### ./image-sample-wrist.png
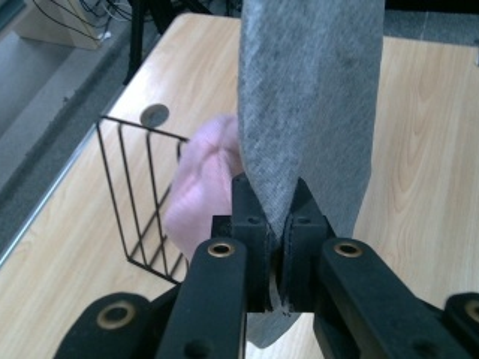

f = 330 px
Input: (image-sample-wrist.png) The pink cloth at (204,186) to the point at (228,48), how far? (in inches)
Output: 16.0
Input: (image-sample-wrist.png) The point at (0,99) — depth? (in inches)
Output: 59.3
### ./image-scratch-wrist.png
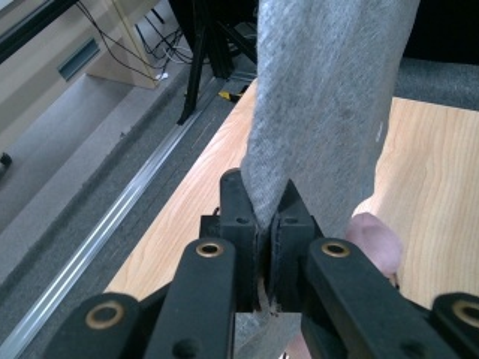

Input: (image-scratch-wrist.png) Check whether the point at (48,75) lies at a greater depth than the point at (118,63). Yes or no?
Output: No.
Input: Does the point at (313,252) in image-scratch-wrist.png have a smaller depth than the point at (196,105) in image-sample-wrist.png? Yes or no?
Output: Yes.
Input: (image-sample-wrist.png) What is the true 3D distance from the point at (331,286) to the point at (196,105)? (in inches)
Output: 18.9
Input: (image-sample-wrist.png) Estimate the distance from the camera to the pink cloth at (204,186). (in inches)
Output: 9.2
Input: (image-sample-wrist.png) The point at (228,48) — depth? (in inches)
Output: 22.3
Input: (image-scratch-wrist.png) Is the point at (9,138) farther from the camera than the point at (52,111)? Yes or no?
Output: No.
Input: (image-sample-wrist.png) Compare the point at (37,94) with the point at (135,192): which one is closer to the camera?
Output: point at (135,192)
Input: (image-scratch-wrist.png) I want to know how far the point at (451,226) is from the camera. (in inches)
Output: 16.4
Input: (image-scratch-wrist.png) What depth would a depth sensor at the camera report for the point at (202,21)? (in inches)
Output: 52.5
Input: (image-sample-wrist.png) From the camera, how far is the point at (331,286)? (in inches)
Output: 2.6
